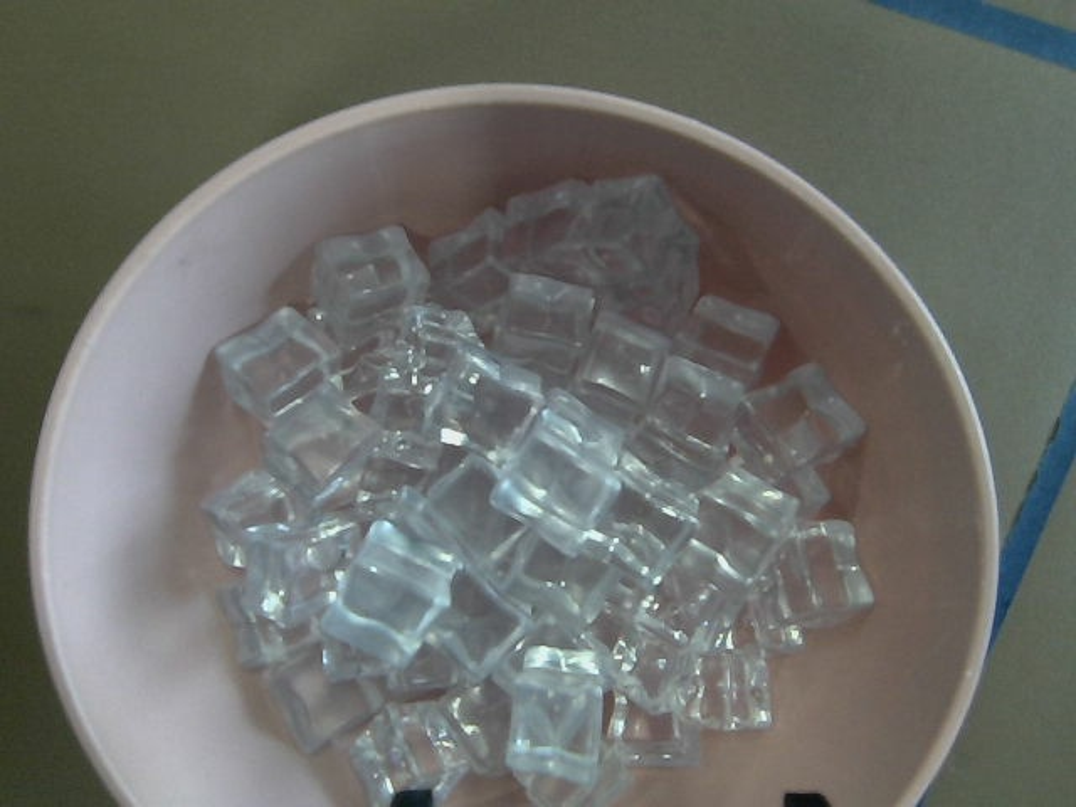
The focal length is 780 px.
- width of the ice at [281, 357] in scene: 1.1 inches
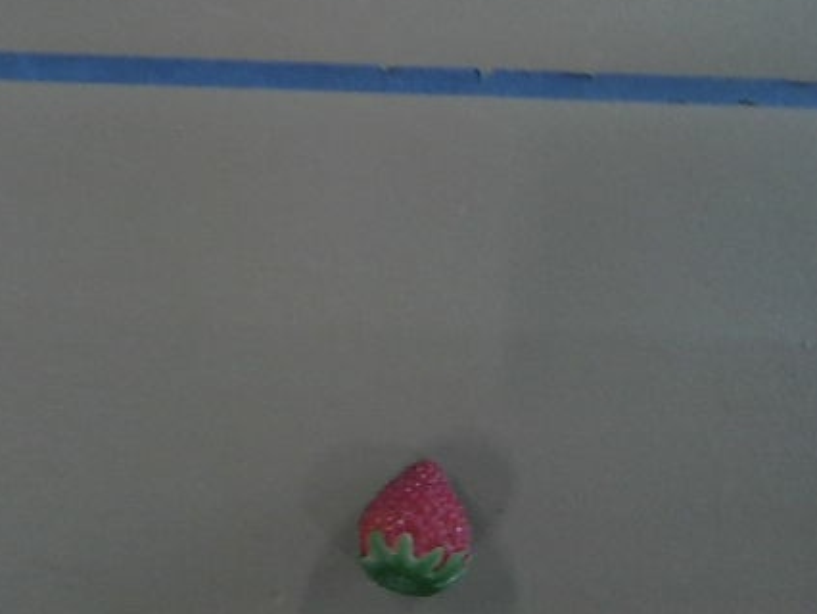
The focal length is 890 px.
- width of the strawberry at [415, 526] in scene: 1.2 inches
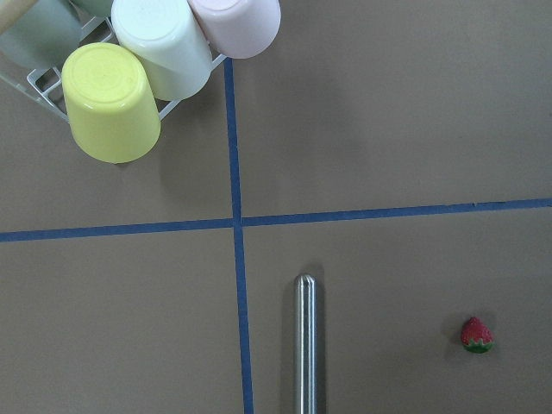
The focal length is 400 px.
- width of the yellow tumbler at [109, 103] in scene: 2.5 inches
